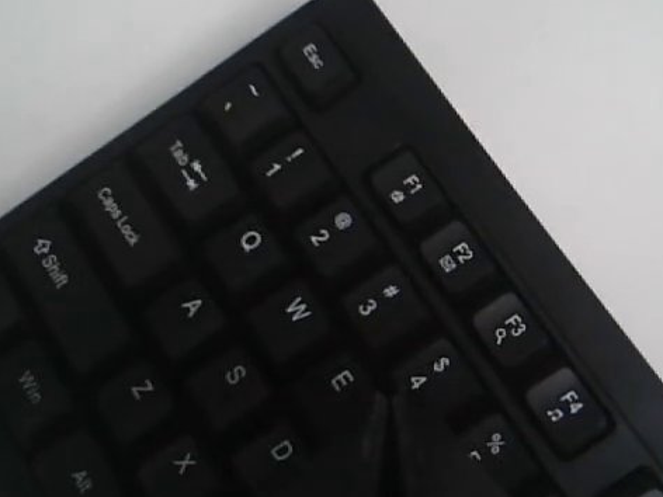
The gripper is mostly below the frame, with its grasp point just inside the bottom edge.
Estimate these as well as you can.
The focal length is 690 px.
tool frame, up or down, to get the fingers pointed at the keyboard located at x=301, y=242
up

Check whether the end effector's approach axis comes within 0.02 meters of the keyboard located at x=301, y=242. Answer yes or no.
no

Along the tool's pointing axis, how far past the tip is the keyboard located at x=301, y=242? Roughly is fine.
5 centimeters

